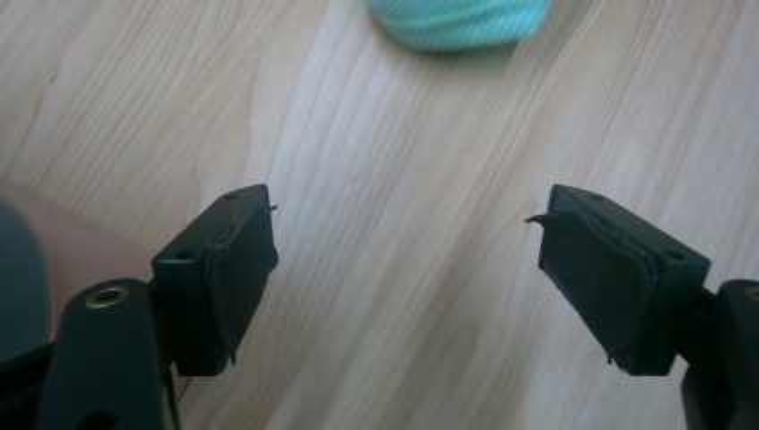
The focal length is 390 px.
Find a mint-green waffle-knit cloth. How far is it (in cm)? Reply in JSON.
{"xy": [434, 25], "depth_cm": 15.0}
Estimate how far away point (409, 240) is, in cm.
14.9
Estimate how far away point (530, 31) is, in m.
0.145
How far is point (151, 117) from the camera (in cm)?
17.8
